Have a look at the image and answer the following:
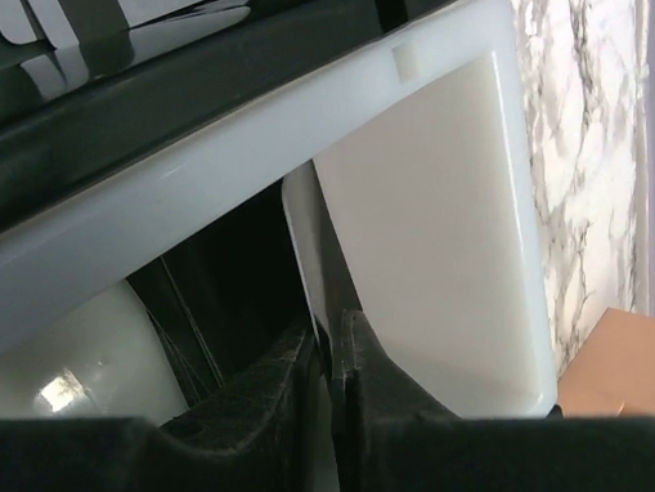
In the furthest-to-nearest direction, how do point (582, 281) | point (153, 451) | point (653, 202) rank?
point (653, 202) → point (582, 281) → point (153, 451)

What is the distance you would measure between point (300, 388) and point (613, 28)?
1.044 feet

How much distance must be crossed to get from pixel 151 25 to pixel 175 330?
7.8cm

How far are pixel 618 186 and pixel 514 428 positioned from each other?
1.267 ft

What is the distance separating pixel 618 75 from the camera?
1.109 feet

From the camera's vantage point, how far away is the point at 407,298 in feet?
0.57

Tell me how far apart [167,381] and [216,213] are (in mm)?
102

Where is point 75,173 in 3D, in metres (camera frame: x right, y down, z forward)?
(-0.029, -0.008, 0.065)

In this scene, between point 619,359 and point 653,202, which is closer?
point 619,359

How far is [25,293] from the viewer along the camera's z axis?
0.204ft

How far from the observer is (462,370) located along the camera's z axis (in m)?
0.17

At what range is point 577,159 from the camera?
0.32 meters

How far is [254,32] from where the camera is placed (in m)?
0.08

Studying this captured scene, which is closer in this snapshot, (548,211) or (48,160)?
(48,160)

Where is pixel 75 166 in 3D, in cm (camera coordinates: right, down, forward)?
(-2.8, -0.9, 6.4)

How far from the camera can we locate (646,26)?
1.192ft

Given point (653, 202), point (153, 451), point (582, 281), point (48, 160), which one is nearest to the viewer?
point (153, 451)

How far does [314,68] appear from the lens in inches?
3.31

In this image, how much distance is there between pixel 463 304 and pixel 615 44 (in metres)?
0.26

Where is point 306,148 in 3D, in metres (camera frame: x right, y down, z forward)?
(-0.003, -0.015, 0.084)

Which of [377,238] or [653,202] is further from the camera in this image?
[653,202]

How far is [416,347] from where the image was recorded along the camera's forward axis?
18.4 centimetres

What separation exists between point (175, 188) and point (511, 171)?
3.22 inches
